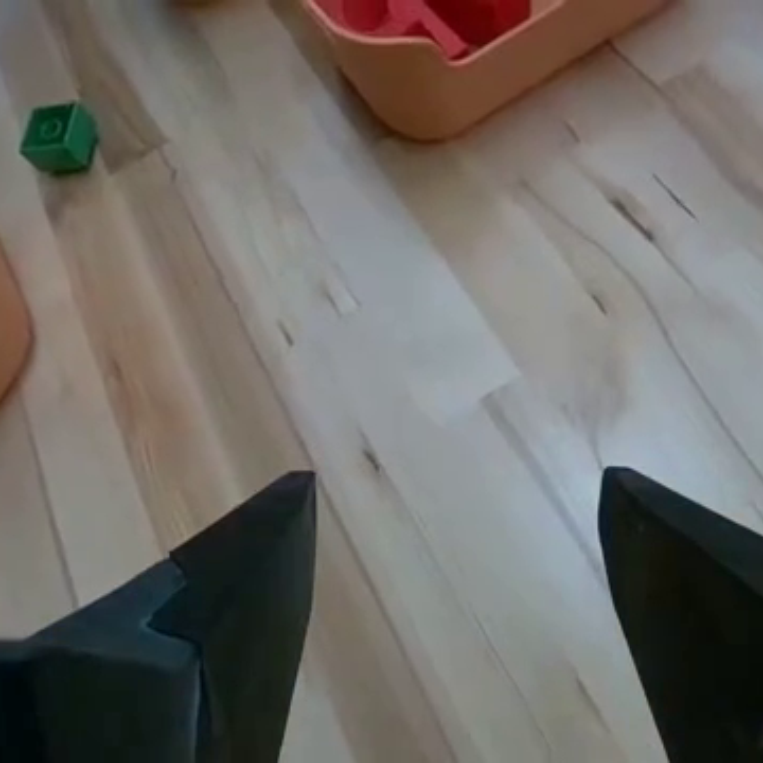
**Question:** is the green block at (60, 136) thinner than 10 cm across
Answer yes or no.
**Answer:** Yes

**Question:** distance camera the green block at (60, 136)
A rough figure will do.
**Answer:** Around 39 cm

